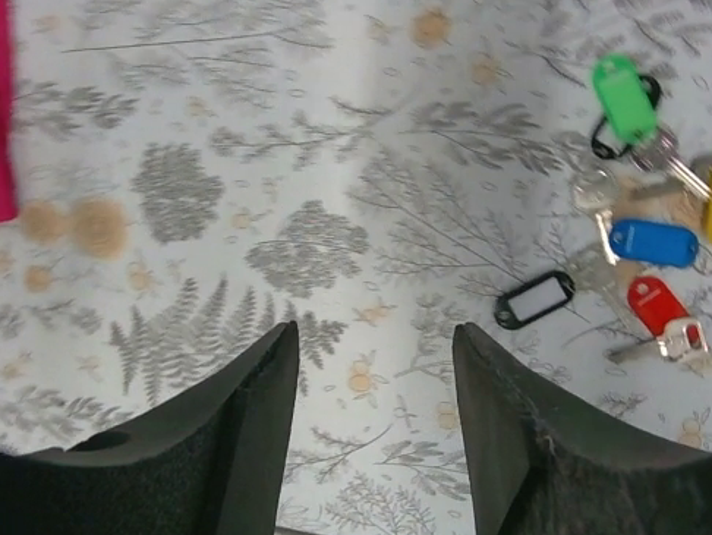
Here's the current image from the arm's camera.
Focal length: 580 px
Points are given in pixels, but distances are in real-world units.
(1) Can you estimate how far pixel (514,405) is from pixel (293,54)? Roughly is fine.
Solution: 11 inches
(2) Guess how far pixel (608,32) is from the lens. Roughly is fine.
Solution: 12 inches
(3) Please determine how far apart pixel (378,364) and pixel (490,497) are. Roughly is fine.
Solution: 10 inches
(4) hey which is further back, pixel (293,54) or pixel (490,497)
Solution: Pixel (293,54)
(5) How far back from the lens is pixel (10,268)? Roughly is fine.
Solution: 15 inches
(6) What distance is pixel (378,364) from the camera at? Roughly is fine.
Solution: 14 inches
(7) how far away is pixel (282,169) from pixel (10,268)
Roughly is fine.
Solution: 8 inches
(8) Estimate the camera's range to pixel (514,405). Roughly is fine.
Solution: 4 inches
